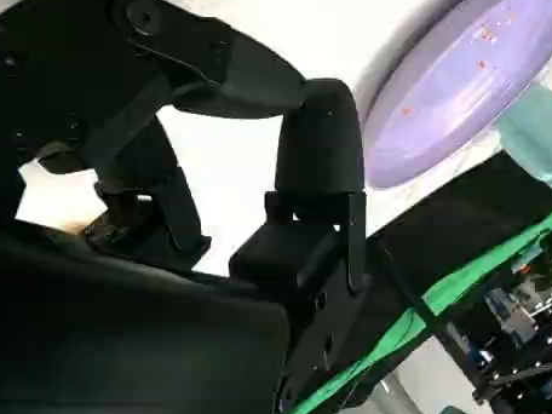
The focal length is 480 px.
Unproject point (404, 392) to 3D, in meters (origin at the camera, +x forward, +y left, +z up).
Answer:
(1.594, -0.434, -0.627)

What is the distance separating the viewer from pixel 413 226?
935 millimetres

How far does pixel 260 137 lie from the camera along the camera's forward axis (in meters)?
0.259

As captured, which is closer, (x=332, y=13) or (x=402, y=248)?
(x=332, y=13)

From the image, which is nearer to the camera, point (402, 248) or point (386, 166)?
point (386, 166)

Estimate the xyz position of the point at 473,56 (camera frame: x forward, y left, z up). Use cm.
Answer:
(33.7, -14.5, 11.1)

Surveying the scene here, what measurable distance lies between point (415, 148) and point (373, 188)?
0.212ft

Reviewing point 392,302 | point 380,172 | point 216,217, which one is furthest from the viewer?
point 392,302

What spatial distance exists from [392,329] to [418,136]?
590 millimetres

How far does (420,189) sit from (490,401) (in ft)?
1.462

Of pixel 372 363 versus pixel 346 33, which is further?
pixel 372 363

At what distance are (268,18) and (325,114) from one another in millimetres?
98

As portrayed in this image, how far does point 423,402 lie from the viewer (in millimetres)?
1609

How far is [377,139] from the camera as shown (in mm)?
303

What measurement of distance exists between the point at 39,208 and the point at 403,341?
36.24 inches

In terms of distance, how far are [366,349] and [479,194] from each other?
1.325 feet

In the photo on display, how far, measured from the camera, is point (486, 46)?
1.098 feet

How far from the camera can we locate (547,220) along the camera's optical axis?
0.991m

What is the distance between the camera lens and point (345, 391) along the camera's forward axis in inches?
40.69

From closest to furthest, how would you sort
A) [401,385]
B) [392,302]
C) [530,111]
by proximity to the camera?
[530,111]
[392,302]
[401,385]

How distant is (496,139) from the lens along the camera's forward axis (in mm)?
609

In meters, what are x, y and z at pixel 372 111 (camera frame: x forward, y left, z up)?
(0.296, -0.061, 0.060)

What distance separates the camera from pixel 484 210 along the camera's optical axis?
0.965 meters
